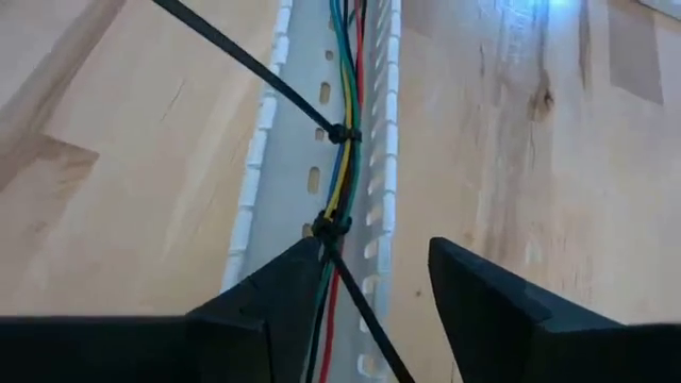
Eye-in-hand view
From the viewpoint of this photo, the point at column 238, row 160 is 18 centimeters away.
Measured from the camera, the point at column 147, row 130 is 17 centimeters away.
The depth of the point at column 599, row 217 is 21 centimeters.
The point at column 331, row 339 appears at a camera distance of 15 centimeters.
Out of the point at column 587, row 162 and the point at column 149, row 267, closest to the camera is the point at column 149, row 267.
